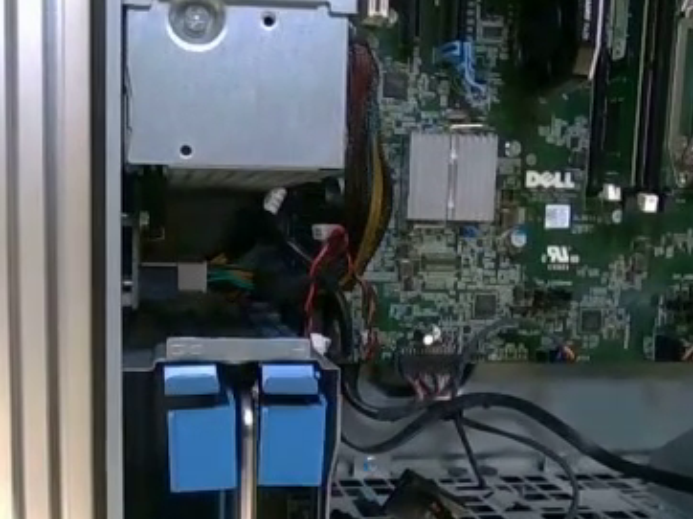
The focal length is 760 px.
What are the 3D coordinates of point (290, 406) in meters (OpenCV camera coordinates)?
(-0.018, 0.046, 0.234)

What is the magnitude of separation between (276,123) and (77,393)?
8.64 inches

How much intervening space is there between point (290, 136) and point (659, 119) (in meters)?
0.253

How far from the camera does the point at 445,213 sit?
1.261 ft

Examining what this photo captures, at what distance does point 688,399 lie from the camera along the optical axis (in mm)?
443

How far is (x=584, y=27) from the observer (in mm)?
328

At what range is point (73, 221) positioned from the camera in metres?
0.369

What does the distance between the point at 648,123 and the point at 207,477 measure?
11.28 inches

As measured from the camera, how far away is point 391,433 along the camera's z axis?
40.1 cm

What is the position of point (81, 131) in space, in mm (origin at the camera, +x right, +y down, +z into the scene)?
(-132, -64, 368)

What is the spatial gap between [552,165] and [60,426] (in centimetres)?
28.4

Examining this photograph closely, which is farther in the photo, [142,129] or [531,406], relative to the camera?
[531,406]

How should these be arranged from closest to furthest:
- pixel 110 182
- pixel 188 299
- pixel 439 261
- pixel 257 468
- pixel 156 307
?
pixel 110 182 < pixel 257 468 < pixel 156 307 < pixel 188 299 < pixel 439 261

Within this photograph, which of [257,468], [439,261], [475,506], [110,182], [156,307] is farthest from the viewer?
[439,261]

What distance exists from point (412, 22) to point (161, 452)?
0.797 ft

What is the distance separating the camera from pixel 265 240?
1.212ft

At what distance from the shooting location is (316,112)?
222mm

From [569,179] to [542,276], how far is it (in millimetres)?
51

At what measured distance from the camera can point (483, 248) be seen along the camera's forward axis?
396mm

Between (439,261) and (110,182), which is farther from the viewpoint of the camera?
(439,261)

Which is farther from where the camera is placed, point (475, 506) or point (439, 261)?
point (439, 261)

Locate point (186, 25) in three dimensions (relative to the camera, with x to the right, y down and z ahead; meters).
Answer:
(-0.045, -0.065, 0.214)

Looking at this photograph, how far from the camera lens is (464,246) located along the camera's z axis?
1.292 ft
